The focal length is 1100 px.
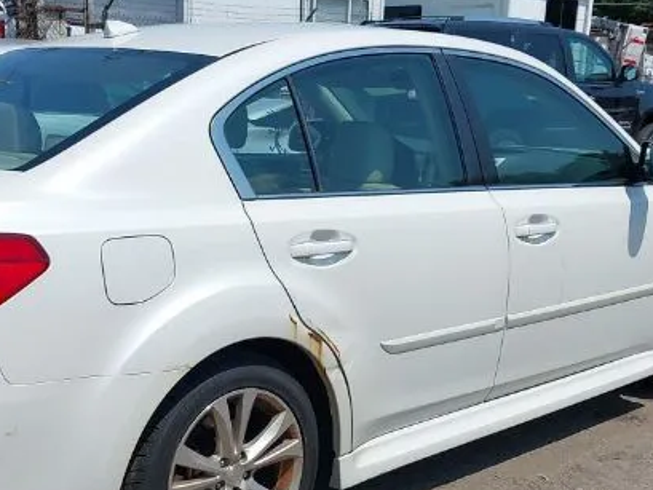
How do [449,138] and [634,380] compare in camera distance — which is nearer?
[449,138]

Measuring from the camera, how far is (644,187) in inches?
189

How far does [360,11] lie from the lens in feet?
67.9

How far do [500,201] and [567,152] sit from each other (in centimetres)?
63

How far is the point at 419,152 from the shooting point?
3.86m

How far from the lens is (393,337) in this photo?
3569 millimetres

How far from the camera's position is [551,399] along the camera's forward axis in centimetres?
433

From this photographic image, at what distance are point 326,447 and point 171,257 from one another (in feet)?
3.17

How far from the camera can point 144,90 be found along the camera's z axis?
3.25 metres

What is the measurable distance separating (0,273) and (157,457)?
68cm

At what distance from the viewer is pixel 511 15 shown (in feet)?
63.6

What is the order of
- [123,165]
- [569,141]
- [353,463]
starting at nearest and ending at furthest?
[123,165] < [353,463] < [569,141]

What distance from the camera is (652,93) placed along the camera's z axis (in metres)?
14.5

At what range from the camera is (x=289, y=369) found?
3.37 m

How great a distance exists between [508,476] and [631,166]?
1405 mm

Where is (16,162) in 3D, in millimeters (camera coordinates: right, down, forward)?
(-851, -228, 2992)

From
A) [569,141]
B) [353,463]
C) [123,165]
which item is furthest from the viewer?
[569,141]

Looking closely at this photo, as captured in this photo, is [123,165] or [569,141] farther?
[569,141]

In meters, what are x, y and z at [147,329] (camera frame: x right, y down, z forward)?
(-0.47, 0.22, 2.84)

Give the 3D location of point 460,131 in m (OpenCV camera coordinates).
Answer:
(0.48, -0.40, 4.01)

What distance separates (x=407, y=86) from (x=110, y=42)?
105 cm

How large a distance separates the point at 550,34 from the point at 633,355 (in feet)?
28.5

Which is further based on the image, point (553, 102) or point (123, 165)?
point (553, 102)
